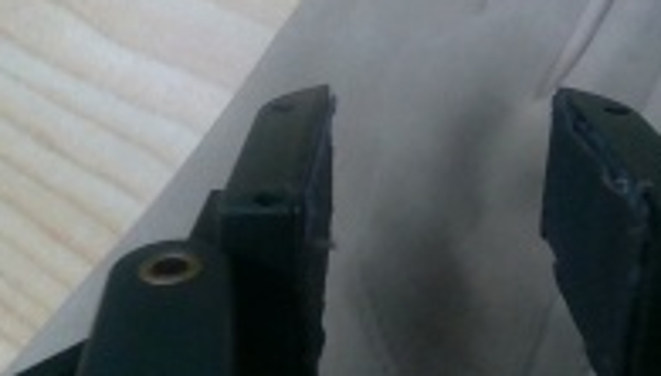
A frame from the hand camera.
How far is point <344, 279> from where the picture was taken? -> 12.1 cm
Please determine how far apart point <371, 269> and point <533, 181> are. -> 3.6 cm
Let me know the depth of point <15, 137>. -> 16.0 cm
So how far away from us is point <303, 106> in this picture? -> 9.6 cm
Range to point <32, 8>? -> 17.4 cm
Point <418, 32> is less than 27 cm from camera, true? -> Yes
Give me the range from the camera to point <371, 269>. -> 12.1 cm
